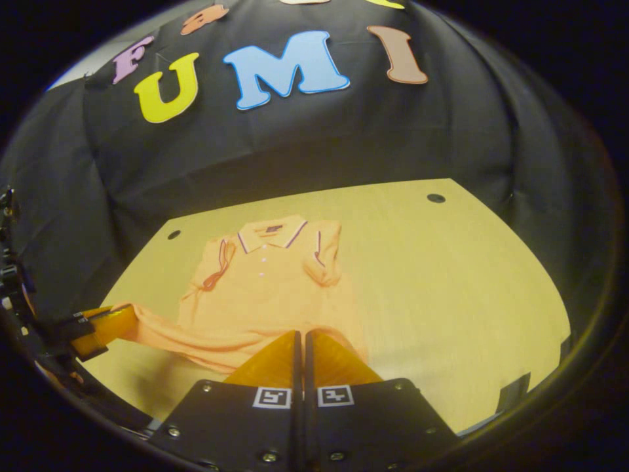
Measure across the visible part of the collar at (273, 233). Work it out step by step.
Physical size: about 14.2 cm
Opposite edges: (240, 240), (300, 229)
Size in the image = sqrt((300 - 240)^2 + (240 - 229)^2) = 61 px
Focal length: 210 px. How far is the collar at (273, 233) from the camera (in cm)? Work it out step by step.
Distance from the camera = focal length * physical size / size in the image = 210 * 14.2 / 61 = 48.9 cm
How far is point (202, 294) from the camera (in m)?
0.347
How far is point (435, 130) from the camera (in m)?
0.472
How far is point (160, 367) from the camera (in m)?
0.211
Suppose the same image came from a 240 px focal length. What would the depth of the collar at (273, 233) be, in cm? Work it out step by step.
Distance from the camera = focal length * physical size / size in the image = 240 * 14.2 / 61 = 55.9 cm
